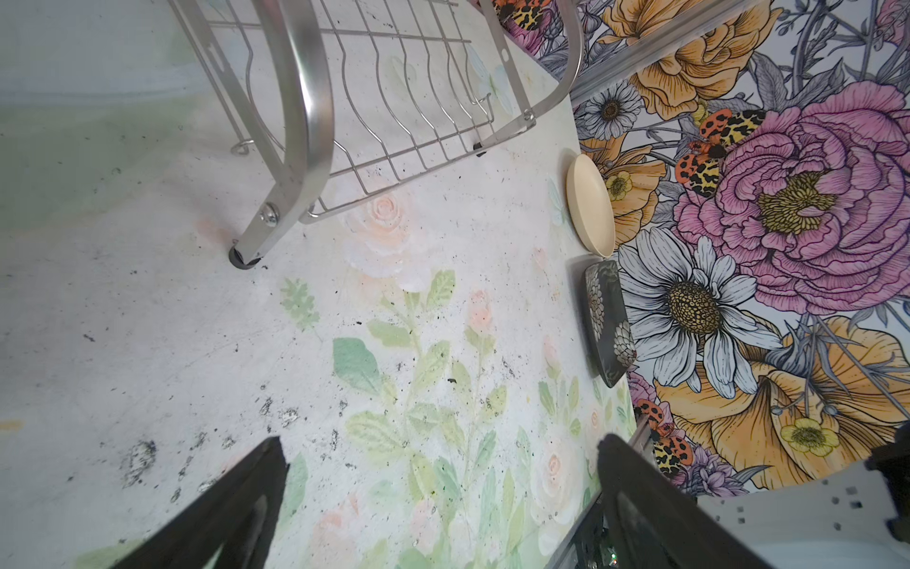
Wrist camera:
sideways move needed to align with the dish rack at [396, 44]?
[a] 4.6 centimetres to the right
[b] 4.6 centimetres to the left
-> b
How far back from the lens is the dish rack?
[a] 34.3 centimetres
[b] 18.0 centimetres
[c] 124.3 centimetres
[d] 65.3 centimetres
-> a
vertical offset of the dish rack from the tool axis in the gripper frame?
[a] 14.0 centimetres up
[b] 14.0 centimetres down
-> a
